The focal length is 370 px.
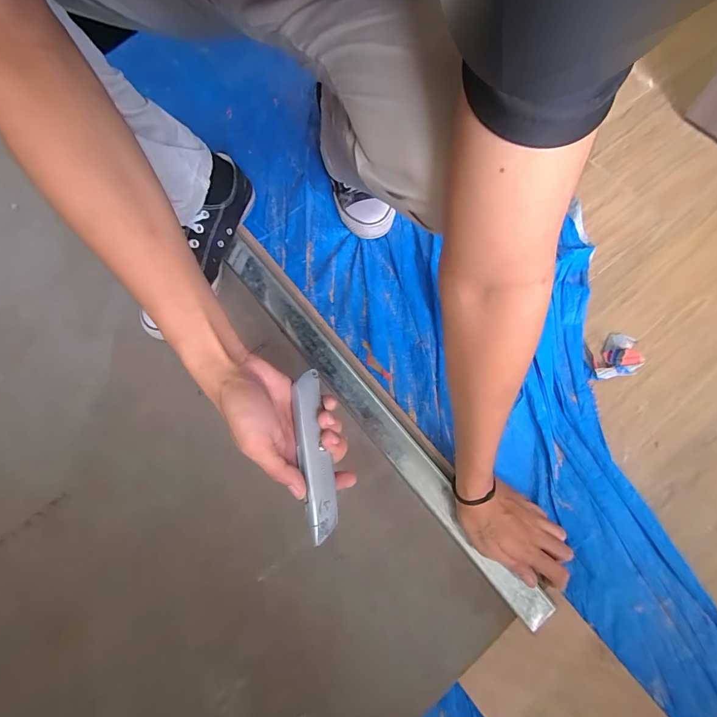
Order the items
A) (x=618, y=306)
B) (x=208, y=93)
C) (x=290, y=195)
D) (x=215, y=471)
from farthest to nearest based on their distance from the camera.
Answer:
(x=208, y=93)
(x=290, y=195)
(x=618, y=306)
(x=215, y=471)

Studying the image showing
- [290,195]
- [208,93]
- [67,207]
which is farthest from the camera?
[208,93]

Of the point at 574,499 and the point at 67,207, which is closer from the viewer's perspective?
the point at 67,207

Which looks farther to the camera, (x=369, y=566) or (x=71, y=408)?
(x=71, y=408)

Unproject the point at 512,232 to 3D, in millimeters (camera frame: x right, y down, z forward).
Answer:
(79, -64, 191)

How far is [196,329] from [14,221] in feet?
1.761

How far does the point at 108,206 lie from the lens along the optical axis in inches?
10.38

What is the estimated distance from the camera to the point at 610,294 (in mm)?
536

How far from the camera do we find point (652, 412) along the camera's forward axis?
1.513ft

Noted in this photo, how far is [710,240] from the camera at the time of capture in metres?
0.552

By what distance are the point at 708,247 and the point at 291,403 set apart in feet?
2.173

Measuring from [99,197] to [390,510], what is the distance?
39.6 cm

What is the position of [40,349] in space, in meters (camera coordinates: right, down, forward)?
(-0.429, -0.011, 0.514)

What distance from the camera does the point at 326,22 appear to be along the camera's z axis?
314 mm

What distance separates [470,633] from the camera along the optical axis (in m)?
0.377

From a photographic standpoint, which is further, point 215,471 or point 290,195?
point 290,195

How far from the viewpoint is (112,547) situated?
425 millimetres

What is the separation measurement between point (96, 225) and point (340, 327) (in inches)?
12.08

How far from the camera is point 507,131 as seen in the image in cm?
16.2

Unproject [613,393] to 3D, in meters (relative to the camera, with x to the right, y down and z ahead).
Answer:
(0.337, 0.047, 0.482)

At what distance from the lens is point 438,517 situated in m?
0.421

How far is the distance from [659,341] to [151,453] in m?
0.685

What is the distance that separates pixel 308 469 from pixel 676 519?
44.7cm
